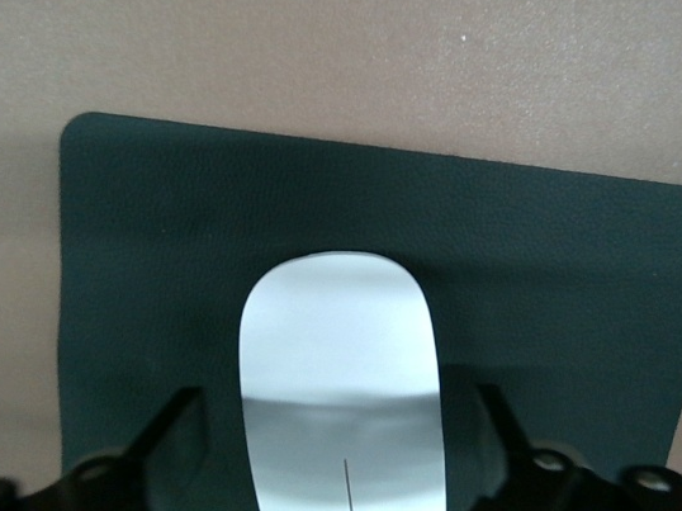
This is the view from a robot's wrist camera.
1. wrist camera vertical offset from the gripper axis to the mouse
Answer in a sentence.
To line the gripper up with the mouse in its own frame, it must move 1.8 cm up.
